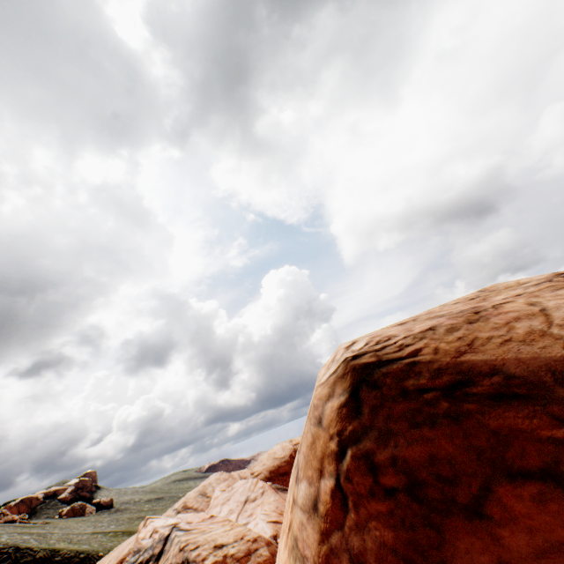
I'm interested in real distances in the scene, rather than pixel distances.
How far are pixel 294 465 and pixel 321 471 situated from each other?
2.06 m

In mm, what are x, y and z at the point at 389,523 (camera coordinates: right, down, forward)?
(1277, 2875, 3363)

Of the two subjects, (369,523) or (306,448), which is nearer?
(369,523)

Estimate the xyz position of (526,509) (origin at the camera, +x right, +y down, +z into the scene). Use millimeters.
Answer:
(2463, 2294, 2840)

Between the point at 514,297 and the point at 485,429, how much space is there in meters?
5.38

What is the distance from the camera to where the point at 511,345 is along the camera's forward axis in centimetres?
428

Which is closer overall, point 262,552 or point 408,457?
point 408,457

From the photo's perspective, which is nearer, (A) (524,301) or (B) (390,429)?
(B) (390,429)

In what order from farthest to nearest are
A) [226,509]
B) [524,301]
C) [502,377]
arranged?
[226,509]
[524,301]
[502,377]

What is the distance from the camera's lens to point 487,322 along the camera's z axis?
529 cm

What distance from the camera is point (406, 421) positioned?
377 cm

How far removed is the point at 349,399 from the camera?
4.30 metres

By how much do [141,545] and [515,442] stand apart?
63.8 ft

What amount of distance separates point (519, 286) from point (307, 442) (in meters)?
8.16

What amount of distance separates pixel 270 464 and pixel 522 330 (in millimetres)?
30561

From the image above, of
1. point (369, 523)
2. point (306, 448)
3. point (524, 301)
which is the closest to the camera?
point (369, 523)

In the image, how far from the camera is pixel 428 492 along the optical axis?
3285 millimetres

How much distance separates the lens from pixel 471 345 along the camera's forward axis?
4535 millimetres

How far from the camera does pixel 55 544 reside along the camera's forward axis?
32.2 metres

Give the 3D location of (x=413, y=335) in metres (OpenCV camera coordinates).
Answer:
(2.49, 1.01, 5.33)

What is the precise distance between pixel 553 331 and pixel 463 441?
2.68 m

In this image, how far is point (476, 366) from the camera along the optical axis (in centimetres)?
400

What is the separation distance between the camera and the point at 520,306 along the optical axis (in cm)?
577
